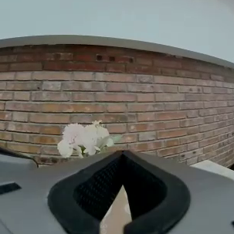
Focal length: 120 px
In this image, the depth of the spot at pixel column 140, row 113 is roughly 69.8 centimeters.
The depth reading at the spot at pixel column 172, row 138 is 74.8 centimeters.
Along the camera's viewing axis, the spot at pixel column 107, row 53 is 63.7 centimeters out.
